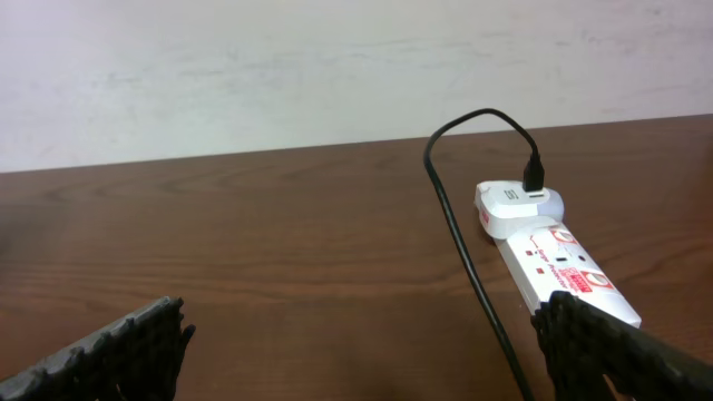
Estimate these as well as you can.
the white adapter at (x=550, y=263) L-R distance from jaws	16.5 cm right
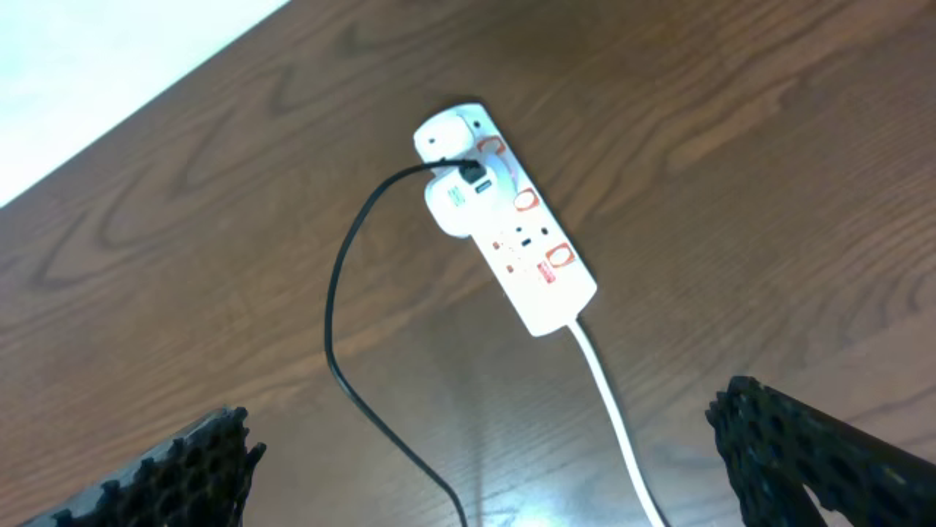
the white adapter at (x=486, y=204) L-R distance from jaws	1.5 cm right
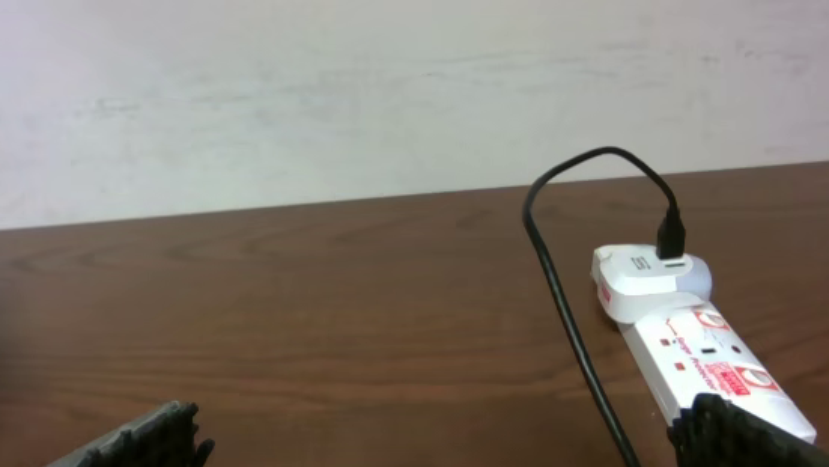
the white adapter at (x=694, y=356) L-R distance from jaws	16.5 cm right
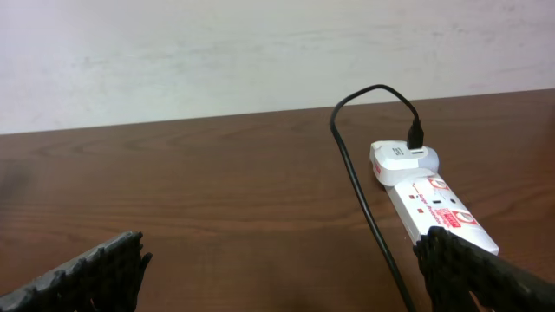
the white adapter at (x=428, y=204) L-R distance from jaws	16.5 cm right
